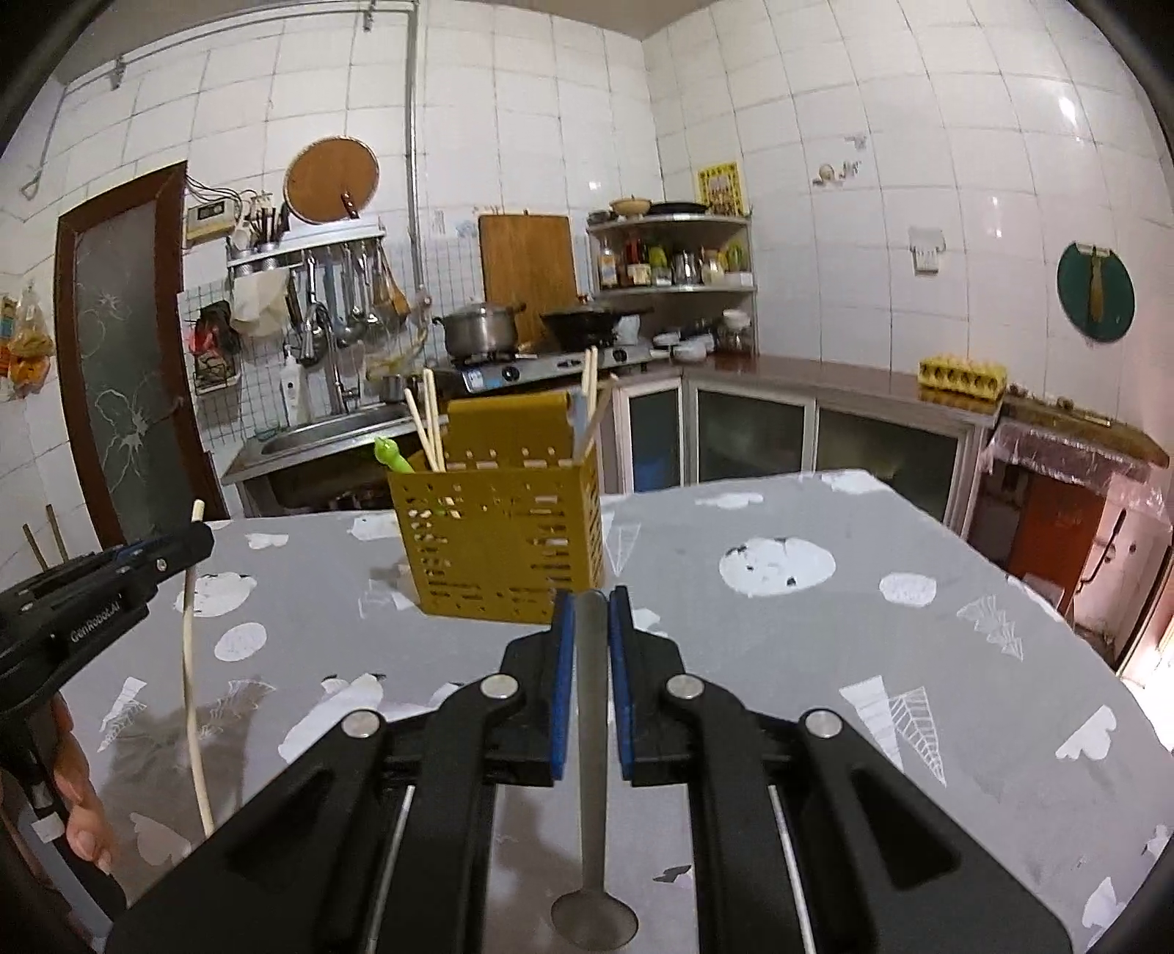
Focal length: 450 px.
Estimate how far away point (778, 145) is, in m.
1.440
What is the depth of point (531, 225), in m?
1.691
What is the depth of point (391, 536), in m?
0.488
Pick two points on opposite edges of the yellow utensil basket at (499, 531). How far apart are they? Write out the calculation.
True size ≈ 18.3 cm
Edge pixels: (493, 619), (500, 397)
Size in pixels = sqrt((500 - 493)^2 + (619 - 397)^2) = 222 px
